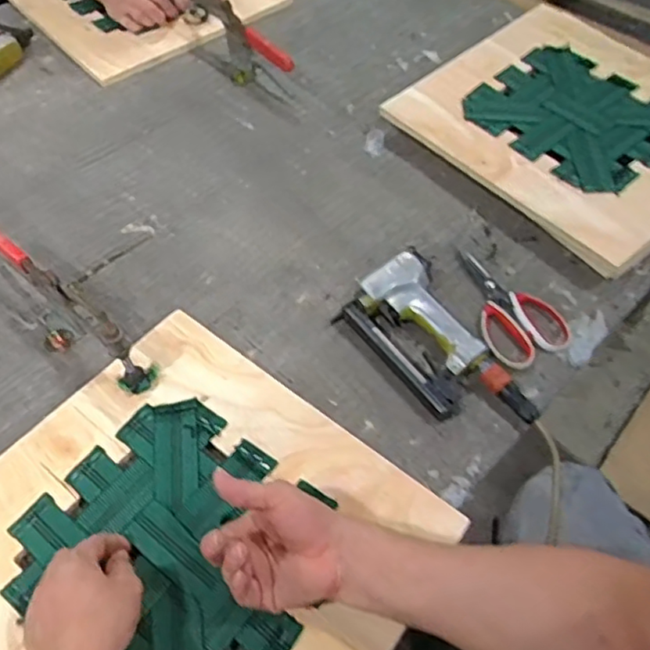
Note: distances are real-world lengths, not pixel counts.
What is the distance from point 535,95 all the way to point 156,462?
0.745m

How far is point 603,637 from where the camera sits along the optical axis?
0.410m

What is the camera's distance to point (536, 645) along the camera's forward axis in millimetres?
431

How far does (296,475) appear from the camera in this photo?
63.3cm

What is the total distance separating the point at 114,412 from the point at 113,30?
75.7cm

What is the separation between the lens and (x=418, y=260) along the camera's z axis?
75.4 cm

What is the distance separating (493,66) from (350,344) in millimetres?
537

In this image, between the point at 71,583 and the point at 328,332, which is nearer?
the point at 71,583

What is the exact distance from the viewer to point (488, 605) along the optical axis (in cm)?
45.4

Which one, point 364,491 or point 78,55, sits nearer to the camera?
point 364,491

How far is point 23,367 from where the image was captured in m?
0.728

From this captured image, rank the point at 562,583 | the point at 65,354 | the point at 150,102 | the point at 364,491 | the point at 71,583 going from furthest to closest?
the point at 150,102, the point at 65,354, the point at 364,491, the point at 71,583, the point at 562,583

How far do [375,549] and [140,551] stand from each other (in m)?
0.238

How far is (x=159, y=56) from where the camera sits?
104.8cm

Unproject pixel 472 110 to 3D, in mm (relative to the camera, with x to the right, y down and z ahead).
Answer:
(217, -316, 897)

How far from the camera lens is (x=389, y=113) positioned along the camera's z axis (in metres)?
0.910

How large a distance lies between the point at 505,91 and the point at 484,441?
21.91 inches

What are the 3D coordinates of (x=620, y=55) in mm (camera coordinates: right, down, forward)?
(461, -421, 943)

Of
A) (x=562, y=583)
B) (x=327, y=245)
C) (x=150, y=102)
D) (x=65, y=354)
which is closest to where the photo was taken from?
(x=562, y=583)

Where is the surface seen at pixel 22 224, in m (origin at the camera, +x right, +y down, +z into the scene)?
(-0.409, -0.135, 0.835)

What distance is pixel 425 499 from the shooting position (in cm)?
61.7

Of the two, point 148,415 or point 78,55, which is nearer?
point 148,415

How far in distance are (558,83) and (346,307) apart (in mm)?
518
